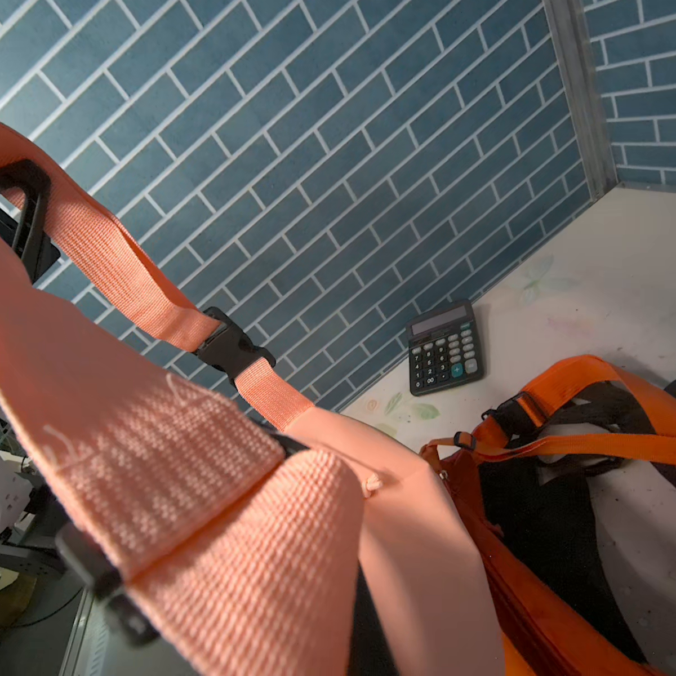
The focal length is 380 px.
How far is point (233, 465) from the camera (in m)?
0.082
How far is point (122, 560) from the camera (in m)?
0.065
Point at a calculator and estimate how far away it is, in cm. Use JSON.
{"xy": [445, 341], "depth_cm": 62.5}
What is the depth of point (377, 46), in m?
0.539
